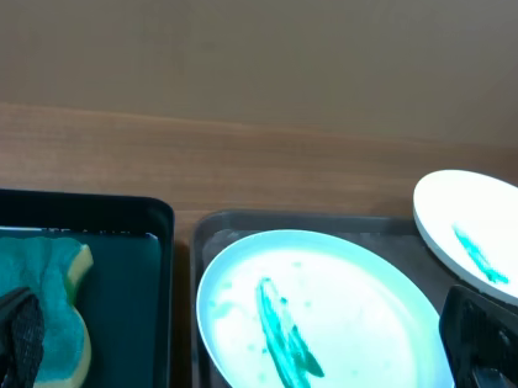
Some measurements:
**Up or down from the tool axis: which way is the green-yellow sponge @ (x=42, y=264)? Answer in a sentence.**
For pointing at the green-yellow sponge @ (x=42, y=264), the required vertical shift in gripper coordinates is down.

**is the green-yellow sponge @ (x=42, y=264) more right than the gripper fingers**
No

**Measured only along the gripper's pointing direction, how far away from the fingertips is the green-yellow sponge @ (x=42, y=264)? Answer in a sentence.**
In the pointing direction, the distance still to close between the jaws and the green-yellow sponge @ (x=42, y=264) is 14.9 centimeters.

